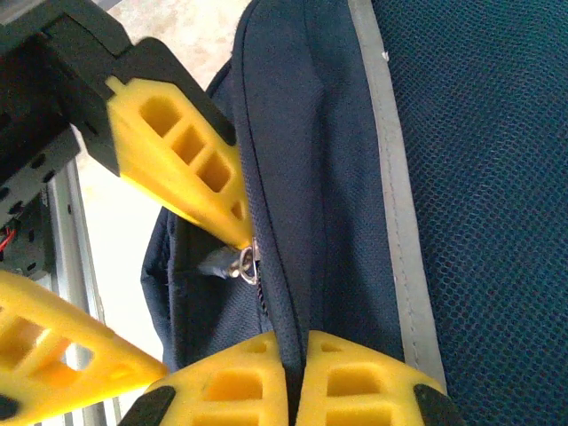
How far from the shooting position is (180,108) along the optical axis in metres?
0.103

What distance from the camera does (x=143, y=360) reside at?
0.312 ft

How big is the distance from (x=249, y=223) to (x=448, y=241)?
61 millimetres

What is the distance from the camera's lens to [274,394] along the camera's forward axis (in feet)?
0.202

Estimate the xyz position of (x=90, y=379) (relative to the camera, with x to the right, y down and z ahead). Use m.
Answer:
(-0.049, 0.041, 0.088)

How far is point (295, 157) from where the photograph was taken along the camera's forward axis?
0.102 metres

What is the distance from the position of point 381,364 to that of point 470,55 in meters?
0.115

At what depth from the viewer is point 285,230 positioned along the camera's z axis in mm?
85

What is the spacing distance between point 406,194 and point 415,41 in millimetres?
64

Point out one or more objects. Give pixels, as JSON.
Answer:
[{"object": "slider", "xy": [247, 259]}]

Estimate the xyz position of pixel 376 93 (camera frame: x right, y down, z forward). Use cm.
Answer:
(3.1, -4.1, 11.5)

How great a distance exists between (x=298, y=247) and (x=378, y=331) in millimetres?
33

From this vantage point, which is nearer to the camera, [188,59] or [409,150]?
[409,150]

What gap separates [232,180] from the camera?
113 mm

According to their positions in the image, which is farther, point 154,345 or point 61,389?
point 154,345

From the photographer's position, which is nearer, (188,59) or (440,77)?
(440,77)

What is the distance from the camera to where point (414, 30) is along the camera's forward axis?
5.04 inches

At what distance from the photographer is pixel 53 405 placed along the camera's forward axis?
83mm
